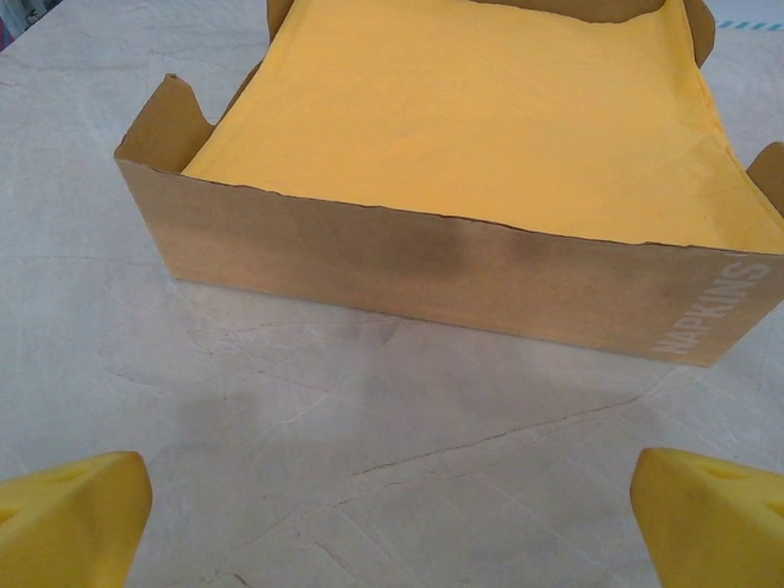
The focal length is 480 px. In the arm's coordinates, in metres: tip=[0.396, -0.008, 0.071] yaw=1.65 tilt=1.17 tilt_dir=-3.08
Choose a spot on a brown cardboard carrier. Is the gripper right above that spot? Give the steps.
Brown cardboard carrier: pixel (670, 303)
Going straight down, the gripper lands at: (379, 546)
Error right in the image ≈ 0.088 m
Error up in the image ≈ 0.060 m
Image right, in the arm's axes = (cos(yaw), sin(yaw)) = (cos(1.65), sin(1.65)) = (-0.079, 0.997)
Image up, in the arm's axes = (-sin(yaw), cos(yaw)) = (-0.997, -0.079)
Move = error right × image right + error up × image up = 0.088 × (-0.079, 0.997) + 0.060 × (-0.997, -0.079) = (-0.067, 0.083) m
Target = tip + move = (0.396, -0.008) + (-0.067, 0.083) = (0.329, 0.075) m
Distance to move = √((-0.067)² + 0.083²) = 0.107 m
Lined up (within 0.02 m)? 0.107 ≥ 0.02, so no
